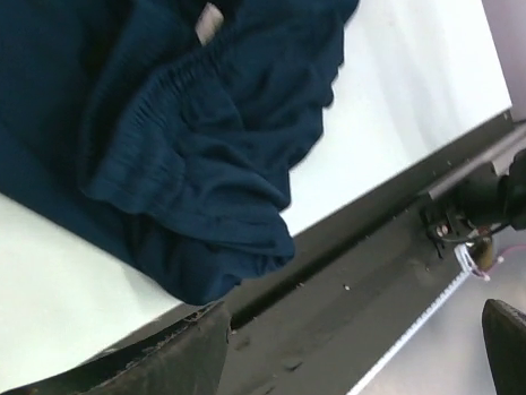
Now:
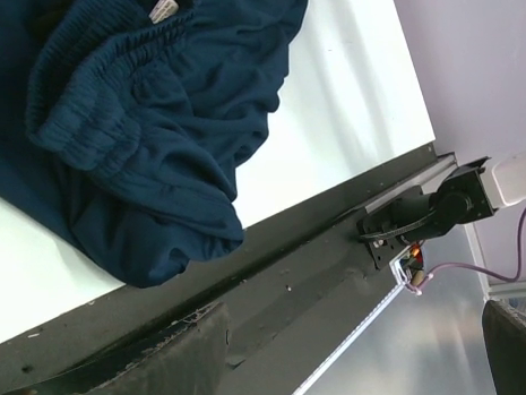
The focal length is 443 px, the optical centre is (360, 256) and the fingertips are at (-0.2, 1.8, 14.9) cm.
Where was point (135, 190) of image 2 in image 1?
[183, 225]
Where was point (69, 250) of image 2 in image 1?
[134, 273]
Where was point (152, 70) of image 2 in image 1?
[199, 89]
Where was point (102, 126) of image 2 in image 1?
[146, 172]
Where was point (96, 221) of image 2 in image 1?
[155, 248]
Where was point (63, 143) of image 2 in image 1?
[111, 194]
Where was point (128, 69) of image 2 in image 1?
[174, 97]
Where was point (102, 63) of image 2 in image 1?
[146, 103]
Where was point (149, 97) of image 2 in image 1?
[198, 118]
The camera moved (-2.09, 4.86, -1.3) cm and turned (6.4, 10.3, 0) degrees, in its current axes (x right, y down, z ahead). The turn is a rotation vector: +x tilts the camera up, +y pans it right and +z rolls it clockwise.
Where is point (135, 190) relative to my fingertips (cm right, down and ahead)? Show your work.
Same point in image 1: (183, 225)
Lens distortion: small
With the camera's turn undone = (183, 225) rotated by (-6.4, -10.3, 0) degrees = (83, 274)
Parallax in y = 274 - 190 = 84 px
Pixels from centre = 274 - 256 = 18 px
Depth = (focal length · move down - pixels from centre · move ahead) / parallax = (443 · 4.86 - 18 · (-1.3)) / 84 = (2152.98 - (-23.4)) / 84 = 2176.38 / 84 = 25.9 cm
Right of the camera = (x - centre x) · depth / focal length = (135 - 360) · 25.9 / 443 = -13.2 cm
Down from the camera = (y - centre y) · depth / focal length = (190 - 256) · 25.9 / 443 = -3.9 cm
Offset = (right, down, depth) - fingertips = (-13.2, -3.9, 25.9) - (-0.2, 1.8, 14.9) = (-13.0, -5.7, 11.0) cm
Would closing now pinch that exact spot? no
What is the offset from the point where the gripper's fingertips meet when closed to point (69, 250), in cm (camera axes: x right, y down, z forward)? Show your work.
Same point in image 1: (134, 273)
Lens distortion: small
With the camera's turn undone = (134, 273) rotated by (-6.4, -10.3, 0) degrees = (19, 328)
Parallax in y = 328 - 250 = 78 px
Pixels from centre = 328 - 256 = 72 px
Depth = (focal length · move down - pixels from centre · move ahead) / parallax = (443 · 4.86 - 72 · (-1.3)) / 78 = (2152.98 - (-93.6)) / 78 = 2246.58 / 78 = 28.8 cm
Right of the camera ≈ -19.2 cm
Down from the camera ≈ -0.4 cm
Offset = (right, down, depth) - fingertips = (-19.2, -0.4, 28.8) - (-0.2, 1.8, 14.9) = (-19.0, -2.2, 13.9) cm
Would closing now pinch that exact spot? no
